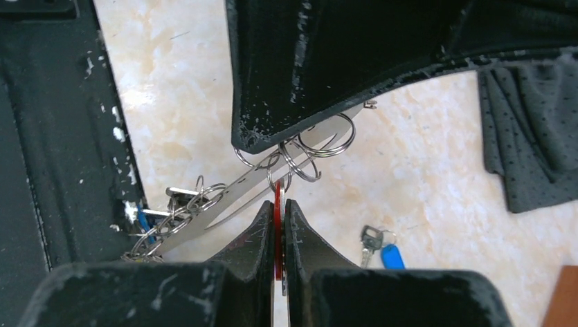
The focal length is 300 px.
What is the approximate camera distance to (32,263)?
0.19 m

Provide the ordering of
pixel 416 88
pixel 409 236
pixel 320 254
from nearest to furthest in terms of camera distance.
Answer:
1. pixel 320 254
2. pixel 409 236
3. pixel 416 88

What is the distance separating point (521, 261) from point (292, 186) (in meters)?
0.32

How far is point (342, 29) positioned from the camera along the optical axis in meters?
0.08

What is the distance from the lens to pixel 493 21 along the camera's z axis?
0.220 ft

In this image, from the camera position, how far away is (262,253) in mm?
83

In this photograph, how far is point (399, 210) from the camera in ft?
1.02

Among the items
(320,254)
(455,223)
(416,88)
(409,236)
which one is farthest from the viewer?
(416,88)

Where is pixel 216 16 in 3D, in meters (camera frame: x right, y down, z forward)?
(-0.069, -0.140, 0.284)

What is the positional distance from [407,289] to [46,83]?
0.27 metres

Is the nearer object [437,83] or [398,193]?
[398,193]

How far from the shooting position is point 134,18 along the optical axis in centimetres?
25.3

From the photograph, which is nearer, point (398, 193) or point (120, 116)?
point (120, 116)

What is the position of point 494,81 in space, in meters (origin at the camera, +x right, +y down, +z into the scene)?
(0.278, -0.111, 0.400)

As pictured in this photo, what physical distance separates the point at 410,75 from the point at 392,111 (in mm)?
278

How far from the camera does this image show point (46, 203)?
19.7cm

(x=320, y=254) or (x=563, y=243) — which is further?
(x=563, y=243)

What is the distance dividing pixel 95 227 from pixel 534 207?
1.587 feet

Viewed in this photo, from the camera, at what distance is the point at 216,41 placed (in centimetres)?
27.7

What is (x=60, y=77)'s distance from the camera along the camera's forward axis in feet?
0.72

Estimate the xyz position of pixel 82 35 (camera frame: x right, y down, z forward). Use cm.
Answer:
(-16.1, -10.0, 23.2)

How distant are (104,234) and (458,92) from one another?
1.408 feet
